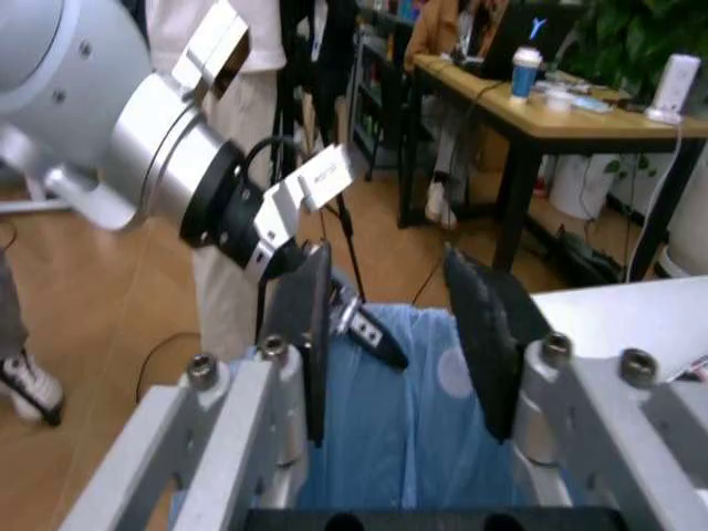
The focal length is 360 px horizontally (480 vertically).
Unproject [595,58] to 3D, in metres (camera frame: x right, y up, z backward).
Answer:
(1.436, 0.910, -2.095)

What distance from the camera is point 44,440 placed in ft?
3.573

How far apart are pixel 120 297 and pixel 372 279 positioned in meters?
1.137

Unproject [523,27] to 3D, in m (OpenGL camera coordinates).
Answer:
(0.689, 0.711, -1.426)

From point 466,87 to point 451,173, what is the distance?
0.494 meters

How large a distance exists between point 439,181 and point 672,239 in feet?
4.249

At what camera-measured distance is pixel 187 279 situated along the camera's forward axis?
166.2cm

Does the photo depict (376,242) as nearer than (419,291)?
No

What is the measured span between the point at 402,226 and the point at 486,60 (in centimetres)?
85.1

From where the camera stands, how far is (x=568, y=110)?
4.151ft

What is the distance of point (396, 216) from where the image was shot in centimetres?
226.9

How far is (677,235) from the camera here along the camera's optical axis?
74.83 inches

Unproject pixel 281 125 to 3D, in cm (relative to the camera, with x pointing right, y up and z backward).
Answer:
(-19.5, 29.4, -101.0)

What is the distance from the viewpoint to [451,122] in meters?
1.829

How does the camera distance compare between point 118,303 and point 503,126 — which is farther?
point 118,303

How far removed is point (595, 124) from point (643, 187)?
64.23 inches

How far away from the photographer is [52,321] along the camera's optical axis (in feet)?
4.678

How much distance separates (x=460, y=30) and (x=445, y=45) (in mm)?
98

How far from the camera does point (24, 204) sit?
6.442ft

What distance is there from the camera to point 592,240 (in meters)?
2.237

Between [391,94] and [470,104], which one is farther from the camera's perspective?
[391,94]

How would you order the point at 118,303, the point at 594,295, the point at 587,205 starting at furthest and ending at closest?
the point at 587,205
the point at 118,303
the point at 594,295

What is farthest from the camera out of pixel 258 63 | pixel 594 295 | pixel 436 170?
pixel 436 170
